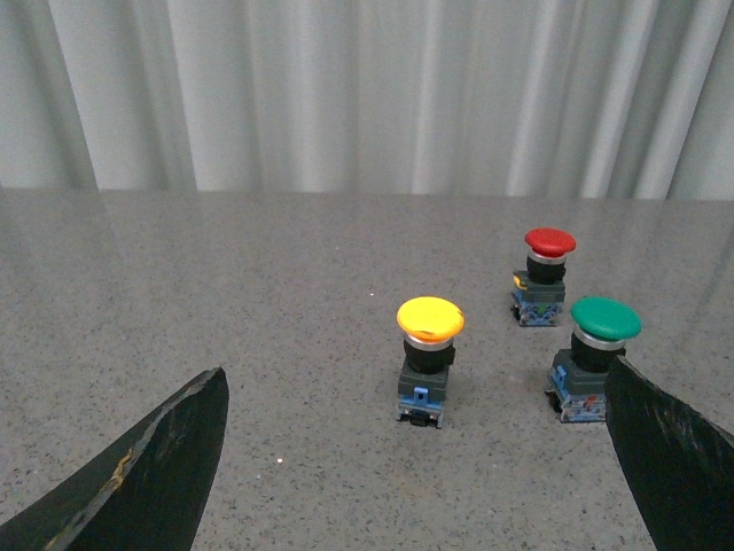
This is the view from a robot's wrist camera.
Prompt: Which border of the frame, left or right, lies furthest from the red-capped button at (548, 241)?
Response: Left.

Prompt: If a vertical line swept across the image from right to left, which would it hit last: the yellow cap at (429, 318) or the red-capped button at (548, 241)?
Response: The yellow cap.

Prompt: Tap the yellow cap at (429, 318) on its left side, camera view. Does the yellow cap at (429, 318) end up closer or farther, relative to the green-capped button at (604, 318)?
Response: Closer.

